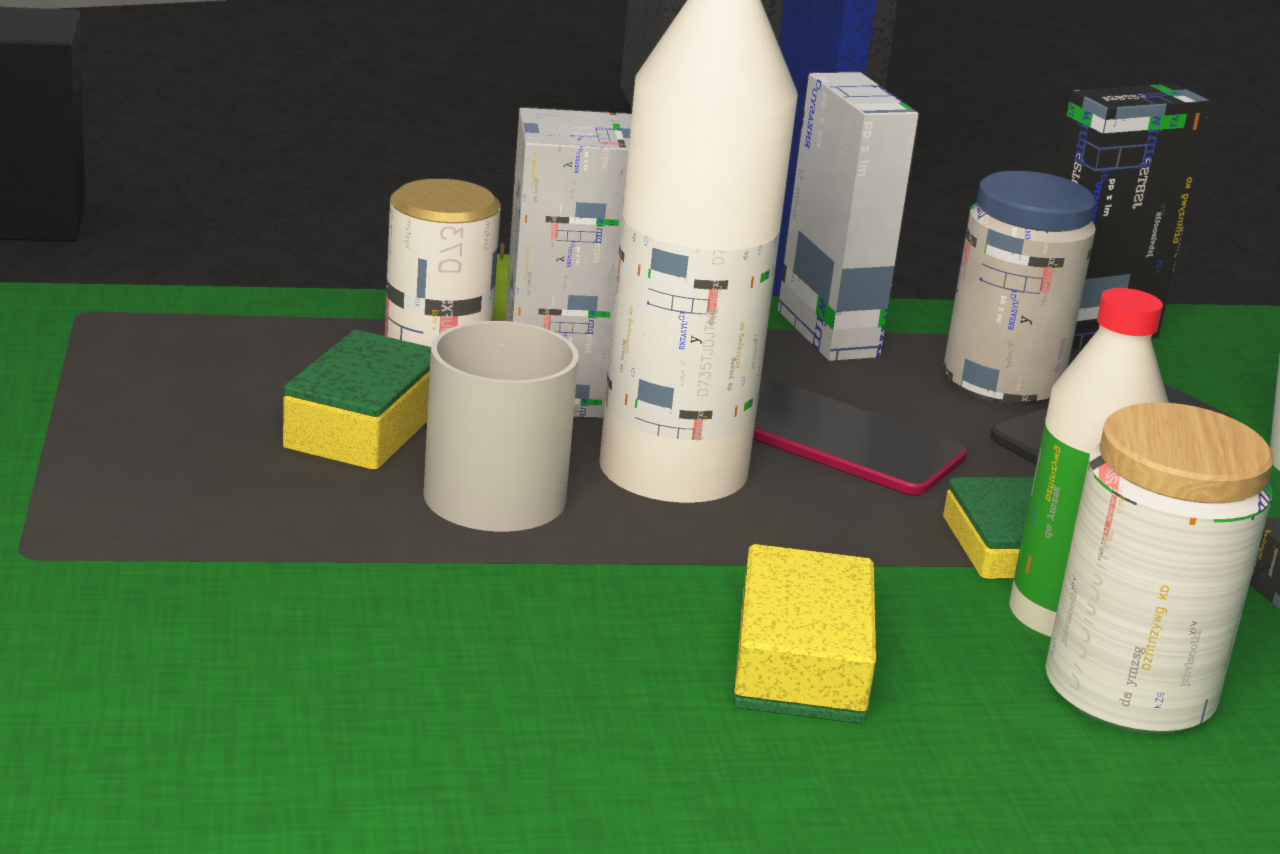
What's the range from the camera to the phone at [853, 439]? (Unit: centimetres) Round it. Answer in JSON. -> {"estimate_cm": 126}
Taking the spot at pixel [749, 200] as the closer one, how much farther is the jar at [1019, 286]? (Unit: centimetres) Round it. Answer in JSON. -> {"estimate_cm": 19}
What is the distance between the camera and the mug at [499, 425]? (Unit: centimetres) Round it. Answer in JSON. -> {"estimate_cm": 110}
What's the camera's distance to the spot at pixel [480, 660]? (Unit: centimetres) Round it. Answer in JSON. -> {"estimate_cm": 102}
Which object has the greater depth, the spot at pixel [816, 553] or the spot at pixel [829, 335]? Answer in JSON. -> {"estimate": "spot at pixel [829, 335]"}
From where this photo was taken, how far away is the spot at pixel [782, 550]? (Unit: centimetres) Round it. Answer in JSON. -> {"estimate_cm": 107}
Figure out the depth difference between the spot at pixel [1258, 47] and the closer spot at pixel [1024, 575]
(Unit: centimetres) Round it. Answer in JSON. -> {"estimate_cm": 396}
